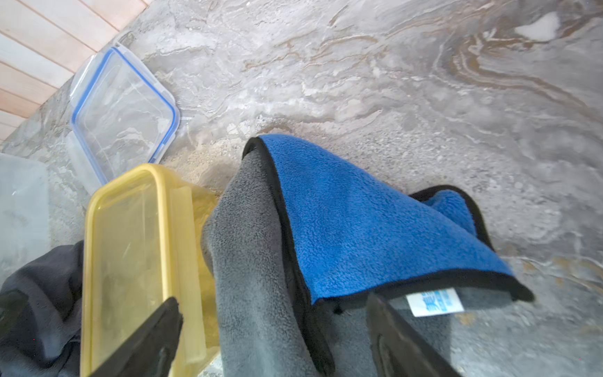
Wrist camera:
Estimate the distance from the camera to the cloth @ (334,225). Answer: Around 17.5cm.
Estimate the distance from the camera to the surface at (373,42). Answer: Around 21.5cm.
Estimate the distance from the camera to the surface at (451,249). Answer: Around 13.7cm.
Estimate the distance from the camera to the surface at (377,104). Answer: Around 20.7cm.
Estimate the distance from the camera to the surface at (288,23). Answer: Around 24.9cm.
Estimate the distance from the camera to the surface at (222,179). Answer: Around 25.2cm.
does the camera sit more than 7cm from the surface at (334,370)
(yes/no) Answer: Yes.
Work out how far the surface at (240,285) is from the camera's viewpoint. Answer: Around 16.5cm.
